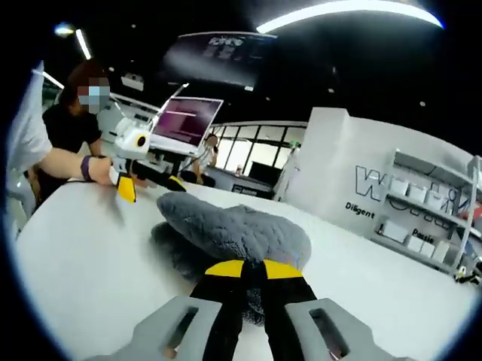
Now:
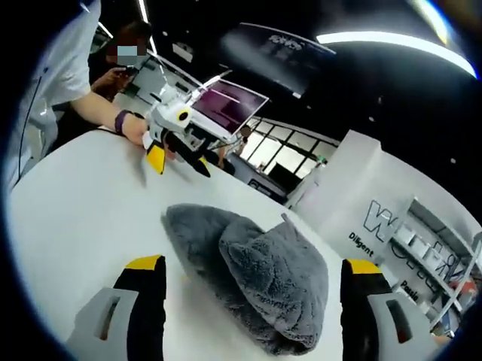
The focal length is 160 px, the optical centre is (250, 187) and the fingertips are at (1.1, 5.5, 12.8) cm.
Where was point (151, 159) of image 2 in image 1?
[121, 192]
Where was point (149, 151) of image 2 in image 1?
[118, 185]
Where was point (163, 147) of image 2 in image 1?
[130, 177]
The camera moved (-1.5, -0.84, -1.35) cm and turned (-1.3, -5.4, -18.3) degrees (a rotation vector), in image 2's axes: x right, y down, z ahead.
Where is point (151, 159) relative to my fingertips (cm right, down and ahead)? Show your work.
In image 1: (121, 192)
Lens distortion: too large to triangulate
Depth: about 22.6 cm
Right of the camera: about -16.6 cm
Down from the camera: about -4.8 cm
Offset = (right, down, depth) - fingertips = (-16.6, -4.8, 22.6) - (1.1, 5.5, 12.8) = (-17.7, -10.3, 9.8) cm
Would closing now pinch that exact spot? no
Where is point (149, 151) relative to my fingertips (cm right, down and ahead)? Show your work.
In image 1: (118, 185)
Lens distortion: too large to triangulate
Depth: about 22.7 cm
Right of the camera: about -17.2 cm
Down from the camera: about -6.1 cm
Offset = (right, down, depth) - fingertips = (-17.2, -6.1, 22.7) - (1.1, 5.5, 12.8) = (-18.3, -11.6, 9.9) cm
Would closing now pinch that exact spot? no
